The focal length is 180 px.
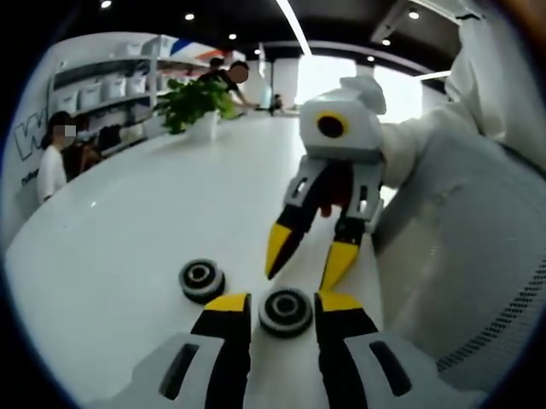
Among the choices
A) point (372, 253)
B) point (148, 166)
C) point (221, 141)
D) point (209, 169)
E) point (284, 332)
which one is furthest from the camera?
point (221, 141)

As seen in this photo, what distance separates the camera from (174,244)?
0.636 ft

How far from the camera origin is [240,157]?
1.594 ft

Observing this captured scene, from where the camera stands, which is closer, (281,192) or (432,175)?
(432,175)

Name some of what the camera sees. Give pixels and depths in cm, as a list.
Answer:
- potted plant [191,102]: 55.1 cm

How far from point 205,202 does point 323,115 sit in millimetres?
226

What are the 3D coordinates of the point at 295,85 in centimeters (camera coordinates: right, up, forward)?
(46.0, 335.9, 412.7)

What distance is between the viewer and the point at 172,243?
7.70 inches

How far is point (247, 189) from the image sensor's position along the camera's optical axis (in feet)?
1.05

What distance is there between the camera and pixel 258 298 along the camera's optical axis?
14.6cm

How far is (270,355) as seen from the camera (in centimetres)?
10.2

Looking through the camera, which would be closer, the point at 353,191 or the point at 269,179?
the point at 353,191

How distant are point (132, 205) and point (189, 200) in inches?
5.07

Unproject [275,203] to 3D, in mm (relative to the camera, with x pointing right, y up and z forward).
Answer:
(-4, 8, 283)

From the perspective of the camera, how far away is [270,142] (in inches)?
25.51

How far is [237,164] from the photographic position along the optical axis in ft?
1.41

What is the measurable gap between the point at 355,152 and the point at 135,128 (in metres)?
2.62

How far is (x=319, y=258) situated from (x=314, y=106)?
0.498ft
